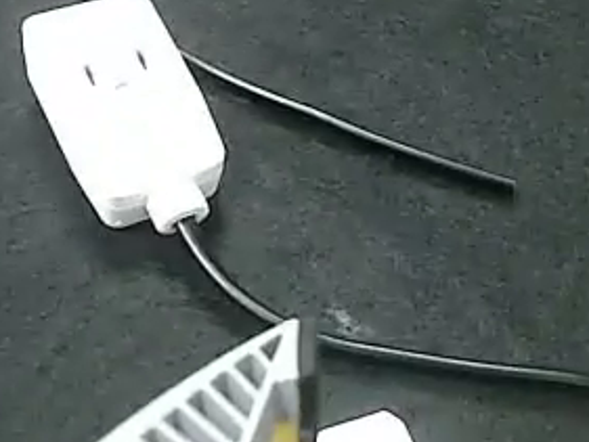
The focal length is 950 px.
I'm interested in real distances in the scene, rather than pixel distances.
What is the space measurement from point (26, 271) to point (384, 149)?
0.083 m

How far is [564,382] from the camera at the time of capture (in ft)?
0.633

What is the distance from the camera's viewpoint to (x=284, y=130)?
221mm

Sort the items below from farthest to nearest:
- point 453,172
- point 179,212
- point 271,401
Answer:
1. point 453,172
2. point 179,212
3. point 271,401

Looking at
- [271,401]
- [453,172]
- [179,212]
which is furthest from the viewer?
[453,172]

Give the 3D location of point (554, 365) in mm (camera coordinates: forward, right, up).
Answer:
(196, 54, -30)

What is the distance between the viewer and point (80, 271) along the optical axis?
0.648 ft

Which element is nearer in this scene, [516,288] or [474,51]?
[516,288]

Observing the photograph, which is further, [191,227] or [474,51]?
[474,51]

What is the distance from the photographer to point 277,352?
12.4 centimetres

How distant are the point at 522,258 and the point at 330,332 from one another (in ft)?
0.157

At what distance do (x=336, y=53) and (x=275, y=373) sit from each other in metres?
0.132

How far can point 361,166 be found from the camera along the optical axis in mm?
218

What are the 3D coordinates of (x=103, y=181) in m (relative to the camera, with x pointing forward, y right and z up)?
(0.194, -0.038, 0.008)

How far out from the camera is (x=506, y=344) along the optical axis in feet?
0.647

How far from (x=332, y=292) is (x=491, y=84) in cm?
7.4

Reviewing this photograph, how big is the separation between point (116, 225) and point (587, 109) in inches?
4.69

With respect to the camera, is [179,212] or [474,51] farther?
[474,51]

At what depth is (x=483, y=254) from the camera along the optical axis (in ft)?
0.683

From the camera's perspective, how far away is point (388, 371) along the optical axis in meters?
0.192

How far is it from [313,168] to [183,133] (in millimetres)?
32

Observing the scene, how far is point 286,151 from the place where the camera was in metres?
0.218

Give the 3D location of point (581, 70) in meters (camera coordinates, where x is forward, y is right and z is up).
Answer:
(0.241, 0.075, 0.039)
